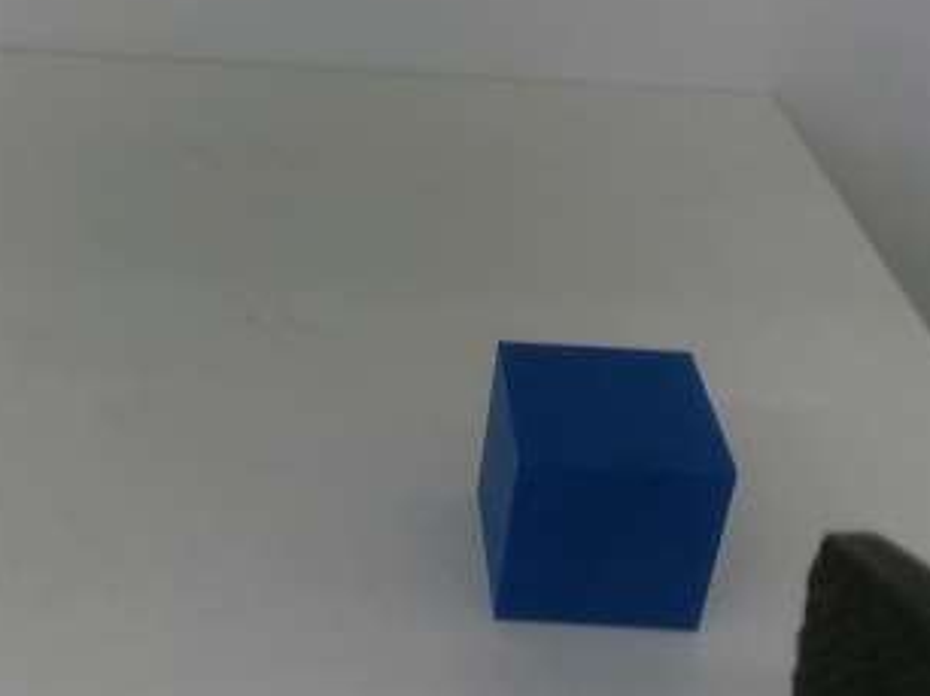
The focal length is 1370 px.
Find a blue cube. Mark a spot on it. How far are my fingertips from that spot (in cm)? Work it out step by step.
Where the fingertips would meet: pixel (396, 619), depth ≈ 11.9 cm
Blue cube: pixel (594, 481), depth ≈ 31.7 cm
Ahead = object depth - fingertip depth = 31.7 - 11.9 = 19.8 cm
Right of the fingertips ≈ 5.7 cm
Down from the fingertips ≈ 2.1 cm
Total distance = √(ahead² + right² + down²) = √(19.8² + 5.7² + 2.1²) = 20.7 cm
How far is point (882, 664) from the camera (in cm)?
10.3
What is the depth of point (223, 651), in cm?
33.2
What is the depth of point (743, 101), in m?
0.656
